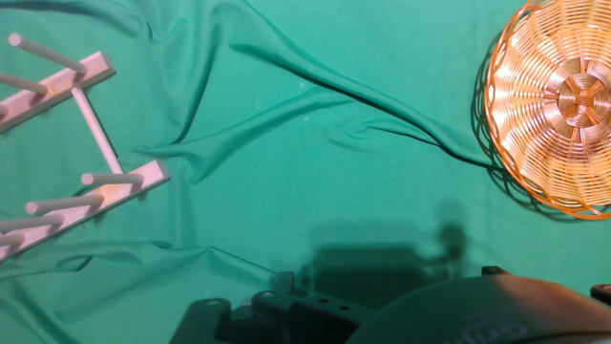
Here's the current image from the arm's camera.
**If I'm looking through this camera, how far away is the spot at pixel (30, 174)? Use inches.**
16.7

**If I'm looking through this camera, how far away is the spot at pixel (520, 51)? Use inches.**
15.7

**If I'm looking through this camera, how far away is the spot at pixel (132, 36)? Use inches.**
16.5

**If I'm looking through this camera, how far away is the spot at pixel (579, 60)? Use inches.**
16.1

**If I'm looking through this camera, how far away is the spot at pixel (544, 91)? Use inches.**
16.1

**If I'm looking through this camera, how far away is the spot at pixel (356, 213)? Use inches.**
16.6

